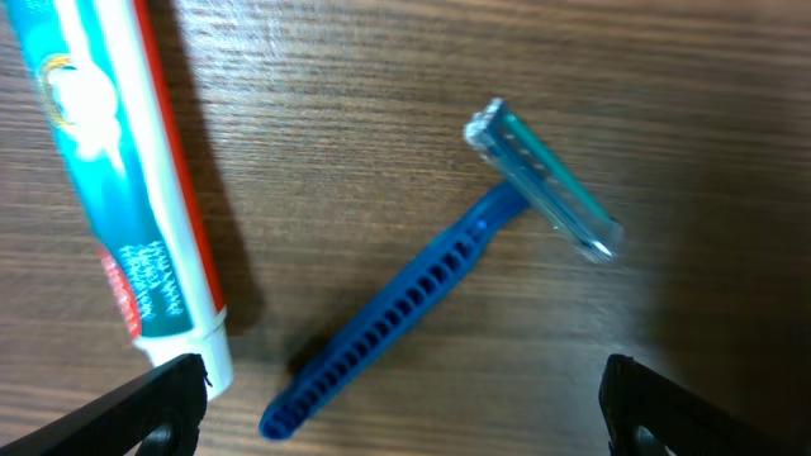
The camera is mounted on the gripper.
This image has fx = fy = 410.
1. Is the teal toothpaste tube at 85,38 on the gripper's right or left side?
left
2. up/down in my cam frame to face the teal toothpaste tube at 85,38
up
